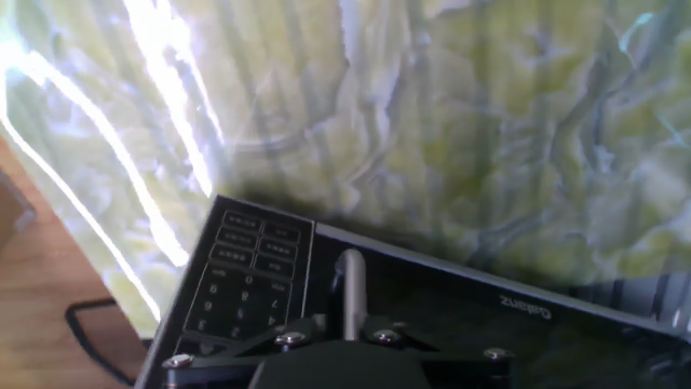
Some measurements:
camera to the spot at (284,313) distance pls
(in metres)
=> Roughly 0.303 m
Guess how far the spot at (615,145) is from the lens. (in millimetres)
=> Roughly 366 mm
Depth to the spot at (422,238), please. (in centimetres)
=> Roughly 42.5 cm
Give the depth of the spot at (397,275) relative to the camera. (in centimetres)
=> Roughly 37.5 cm
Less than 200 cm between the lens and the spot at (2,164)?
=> Yes
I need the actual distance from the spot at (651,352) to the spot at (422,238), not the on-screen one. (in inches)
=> Roughly 9.8 in
